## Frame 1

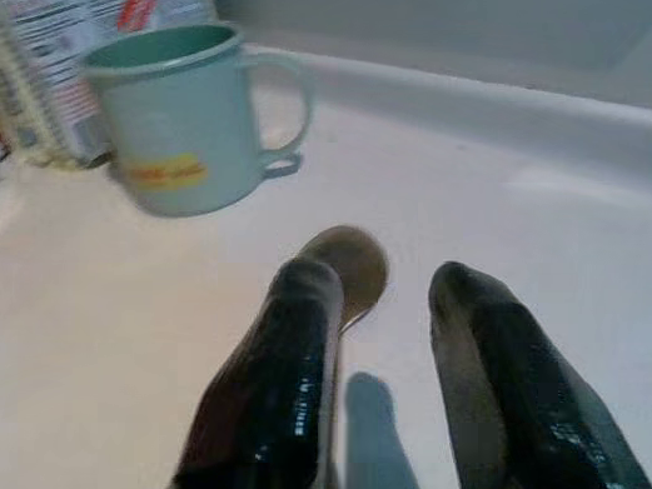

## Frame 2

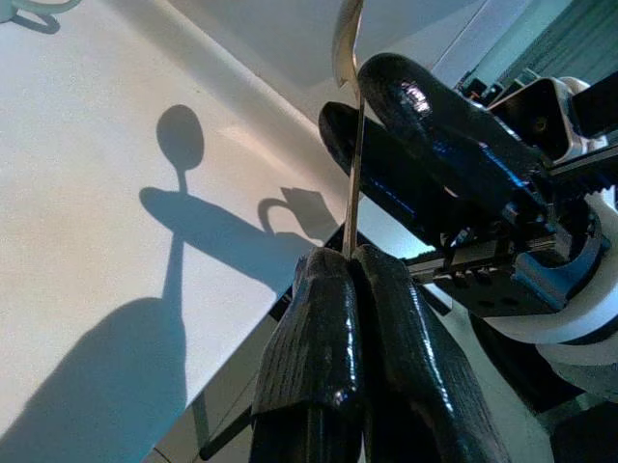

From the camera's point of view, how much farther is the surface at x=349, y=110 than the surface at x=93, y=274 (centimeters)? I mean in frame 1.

10.7 cm

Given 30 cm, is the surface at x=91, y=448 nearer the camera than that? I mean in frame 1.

yep

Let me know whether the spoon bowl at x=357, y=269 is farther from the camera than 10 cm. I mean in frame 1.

yep

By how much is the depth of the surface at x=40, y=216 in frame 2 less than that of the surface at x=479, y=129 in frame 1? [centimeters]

13.7 cm

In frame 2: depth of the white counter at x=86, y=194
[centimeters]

17.2 cm

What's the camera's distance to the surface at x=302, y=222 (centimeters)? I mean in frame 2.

26.0 cm

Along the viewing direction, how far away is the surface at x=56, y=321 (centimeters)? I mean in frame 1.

22.0 cm

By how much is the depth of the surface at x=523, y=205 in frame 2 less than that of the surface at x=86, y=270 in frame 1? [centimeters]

13.8 cm

